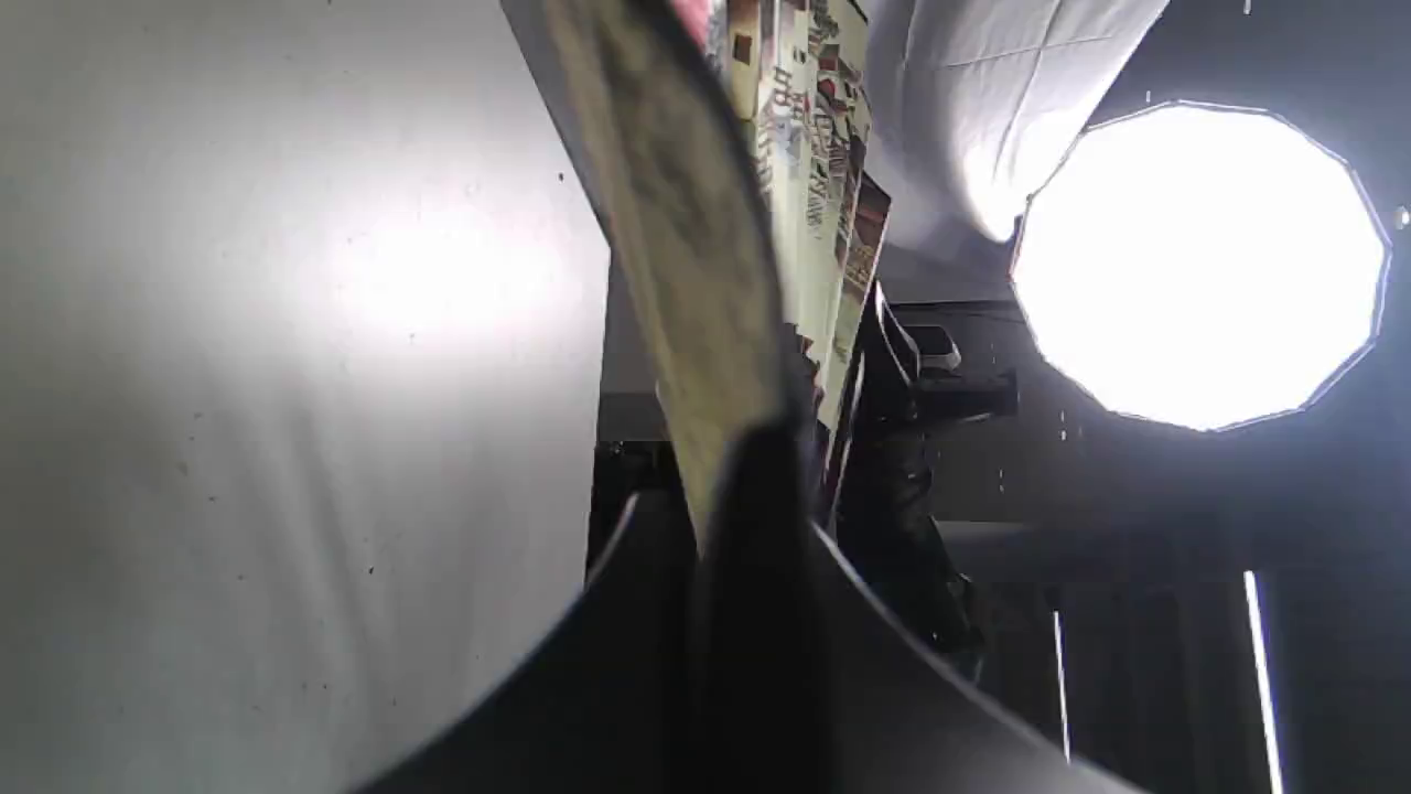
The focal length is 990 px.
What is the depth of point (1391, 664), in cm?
348.9
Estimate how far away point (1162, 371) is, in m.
2.732
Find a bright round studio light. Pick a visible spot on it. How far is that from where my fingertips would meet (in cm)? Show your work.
Where the fingertips would meet: at (708, 579), depth ≈ 12.2 cm
Bright round studio light: at (1202, 266), depth ≈ 273.5 cm
Ahead = object depth − fingertip depth = 273.5 − 12.2 = 261.3 cm
Right of the fingertips ≈ 138.6 cm
Down from the fingertips ≈ -22.9 cm
Total distance = √(ahead² + right² + down²) = √(261.3² + 138.6² + (-22.9)²) = 296.7 cm
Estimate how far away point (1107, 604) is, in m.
5.003
